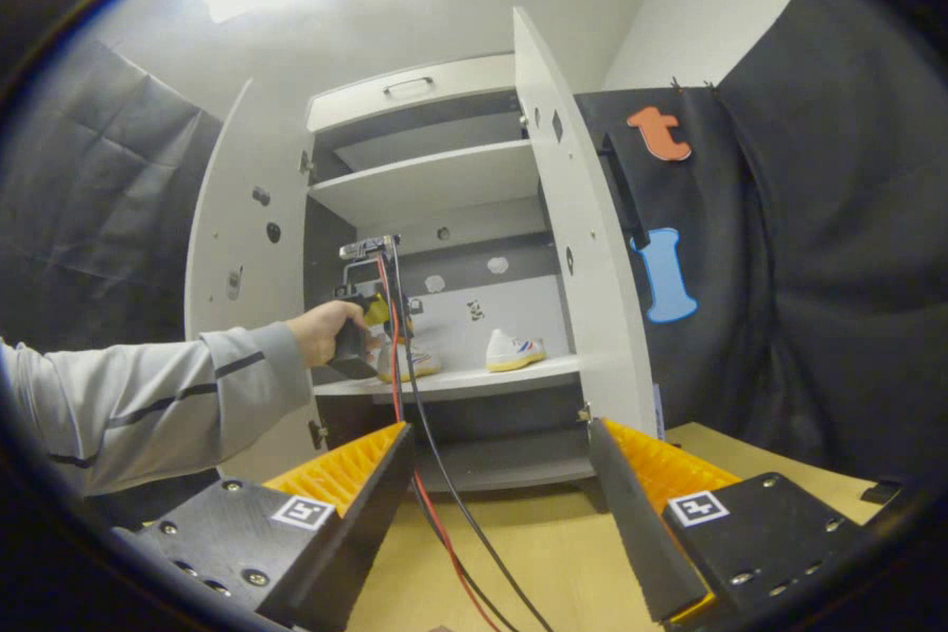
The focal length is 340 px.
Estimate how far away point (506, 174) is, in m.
0.70
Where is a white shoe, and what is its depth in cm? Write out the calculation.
Pixel: (511, 353)
Endpoints: (488, 348), (538, 360)
Apparent size = sqrt((538 - 488)**2 + (360 - 348)**2) = 51 px
Real size ~ 8.5 cm
Depth = focal length * real size / apparent size = 340 * 8.5 / 51 = 56.7 cm
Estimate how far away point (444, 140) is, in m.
0.77
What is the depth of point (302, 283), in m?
0.54
